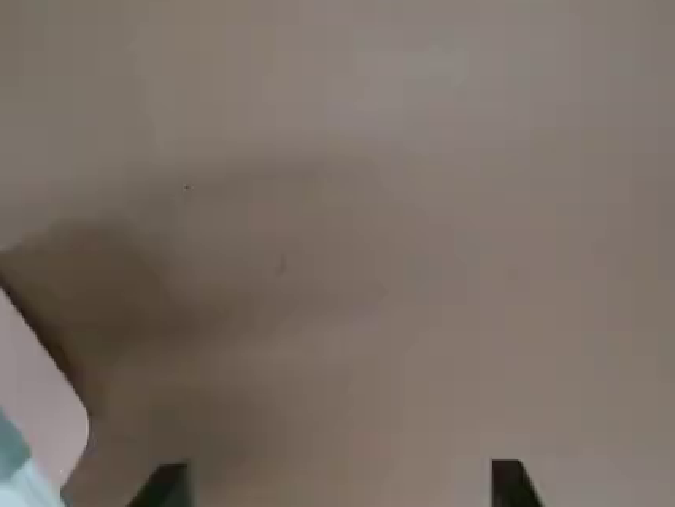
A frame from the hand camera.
What's the depth to pixel (205,358)? 21.2 in
What's the depth to pixel (466,139)? 19.7 in
What's the depth to pixel (113,388)? 21.4 in
What's the depth to pixel (245,388)? 21.5 in
What's the depth to pixel (253,147)? 19.8 in
What's the depth to pixel (308,88)? 19.5 in
How far is pixel (261,24) from where the picture was taken? 19.1 in
What distance is there between pixel (113,388) and pixel (466,139)? 14.5 in
